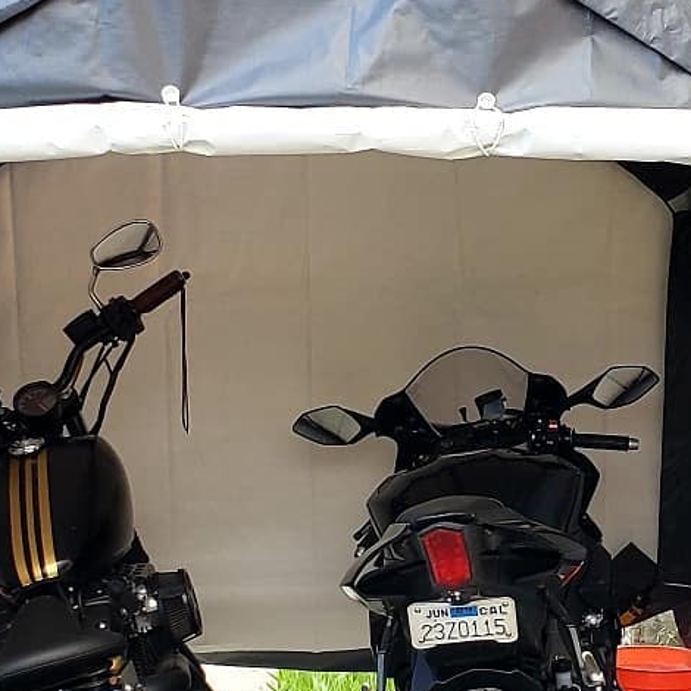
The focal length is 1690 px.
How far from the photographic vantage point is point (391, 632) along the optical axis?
3.70 metres

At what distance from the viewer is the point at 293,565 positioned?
16.3 feet

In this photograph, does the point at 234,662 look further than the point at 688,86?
Yes

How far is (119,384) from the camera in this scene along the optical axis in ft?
16.1

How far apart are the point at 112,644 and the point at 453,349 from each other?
1669 mm

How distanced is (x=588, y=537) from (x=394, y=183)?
127 cm

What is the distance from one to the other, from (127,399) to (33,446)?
1256mm

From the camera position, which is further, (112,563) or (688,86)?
(112,563)

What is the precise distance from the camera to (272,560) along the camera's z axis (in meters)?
4.97

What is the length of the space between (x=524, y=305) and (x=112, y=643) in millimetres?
1955

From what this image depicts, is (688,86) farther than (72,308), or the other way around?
(72,308)

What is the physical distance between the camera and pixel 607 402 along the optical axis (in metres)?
4.12

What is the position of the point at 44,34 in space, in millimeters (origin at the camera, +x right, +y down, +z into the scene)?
(-520, -535, 2961)

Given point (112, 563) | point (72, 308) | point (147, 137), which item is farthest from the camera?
point (72, 308)

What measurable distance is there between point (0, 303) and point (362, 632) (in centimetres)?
142

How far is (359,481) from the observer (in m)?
4.96

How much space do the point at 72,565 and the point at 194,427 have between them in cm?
135

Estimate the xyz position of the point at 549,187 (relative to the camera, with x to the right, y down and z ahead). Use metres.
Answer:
(0.57, -0.44, 4.81)

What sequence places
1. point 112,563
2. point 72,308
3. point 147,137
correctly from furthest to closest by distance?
point 72,308
point 112,563
point 147,137

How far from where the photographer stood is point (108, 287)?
4.84 m

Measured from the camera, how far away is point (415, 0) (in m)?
3.00

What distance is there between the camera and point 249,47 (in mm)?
2986

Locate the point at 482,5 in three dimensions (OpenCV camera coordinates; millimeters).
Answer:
(237, -586, 2987)
